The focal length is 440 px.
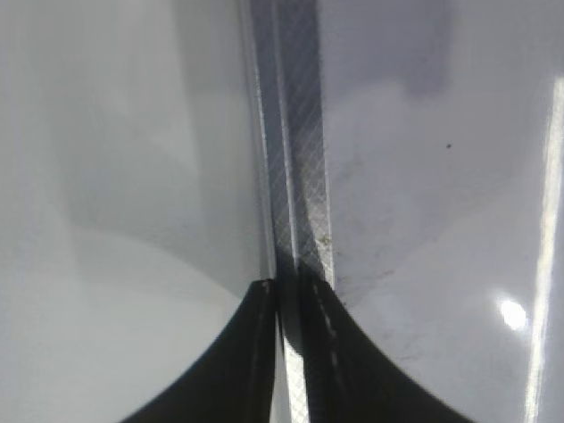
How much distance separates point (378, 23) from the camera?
100 millimetres

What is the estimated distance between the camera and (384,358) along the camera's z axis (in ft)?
0.267

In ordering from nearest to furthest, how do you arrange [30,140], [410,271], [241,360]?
[241,360] < [30,140] < [410,271]

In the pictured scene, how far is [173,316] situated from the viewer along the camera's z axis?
0.124 m

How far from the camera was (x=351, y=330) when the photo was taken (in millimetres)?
91

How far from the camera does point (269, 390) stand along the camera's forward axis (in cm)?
9.6

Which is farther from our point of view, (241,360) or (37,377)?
(37,377)

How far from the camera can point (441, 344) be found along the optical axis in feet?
0.436

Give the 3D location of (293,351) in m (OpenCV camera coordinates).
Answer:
(0.003, 0.038, 0.120)

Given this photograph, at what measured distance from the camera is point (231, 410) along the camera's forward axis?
0.212 ft

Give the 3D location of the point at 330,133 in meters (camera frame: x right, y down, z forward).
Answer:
(0.012, -0.019, 0.106)

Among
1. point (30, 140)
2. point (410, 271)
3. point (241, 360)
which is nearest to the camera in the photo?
point (241, 360)

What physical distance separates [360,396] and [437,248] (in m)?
0.064

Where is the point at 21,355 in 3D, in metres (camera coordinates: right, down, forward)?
(-0.069, 0.038, 0.119)

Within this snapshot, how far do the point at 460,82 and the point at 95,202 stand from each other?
0.095m

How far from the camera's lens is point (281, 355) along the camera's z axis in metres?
0.123

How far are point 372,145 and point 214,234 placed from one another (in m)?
0.047

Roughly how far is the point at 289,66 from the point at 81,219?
0.063 m

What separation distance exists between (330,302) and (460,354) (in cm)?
5.9

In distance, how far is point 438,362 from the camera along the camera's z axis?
0.135 meters

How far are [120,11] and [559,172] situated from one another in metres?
0.120

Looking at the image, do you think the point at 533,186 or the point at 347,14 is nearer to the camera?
the point at 347,14

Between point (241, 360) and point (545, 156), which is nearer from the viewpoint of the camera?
point (241, 360)
